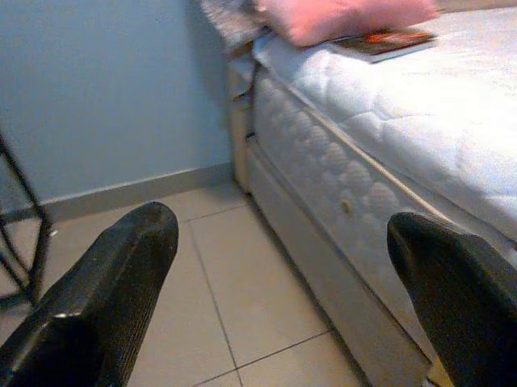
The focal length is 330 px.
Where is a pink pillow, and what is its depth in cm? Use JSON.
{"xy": [308, 22], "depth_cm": 70.5}
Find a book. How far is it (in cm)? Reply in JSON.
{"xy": [383, 44], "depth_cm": 70.7}
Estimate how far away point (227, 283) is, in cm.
94.8
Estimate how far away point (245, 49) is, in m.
0.901
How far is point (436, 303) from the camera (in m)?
0.080
